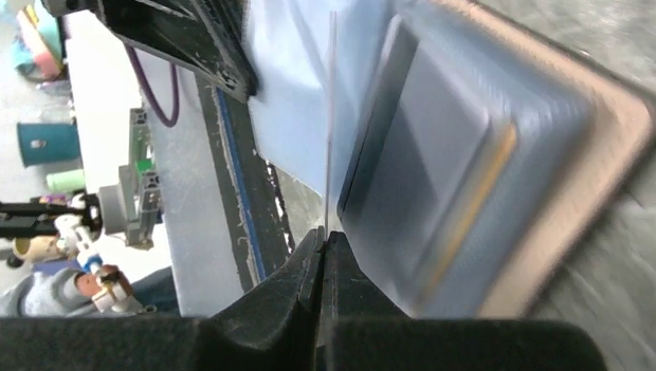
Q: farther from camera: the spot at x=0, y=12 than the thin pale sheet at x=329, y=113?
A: Yep
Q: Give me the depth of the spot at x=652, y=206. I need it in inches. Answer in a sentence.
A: The camera sees the spot at x=652, y=206 at a depth of 3.7 in.
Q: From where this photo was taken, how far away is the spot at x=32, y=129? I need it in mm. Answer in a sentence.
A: In camera coordinates, the spot at x=32, y=129 has a depth of 2497 mm.
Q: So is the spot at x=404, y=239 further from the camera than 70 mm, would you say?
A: Yep
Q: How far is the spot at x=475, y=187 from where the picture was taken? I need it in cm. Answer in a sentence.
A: Seen from the camera, the spot at x=475, y=187 lies at a depth of 12.1 cm.
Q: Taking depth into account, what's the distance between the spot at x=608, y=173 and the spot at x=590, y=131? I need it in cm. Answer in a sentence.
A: The spot at x=608, y=173 and the spot at x=590, y=131 are 1.0 cm apart.
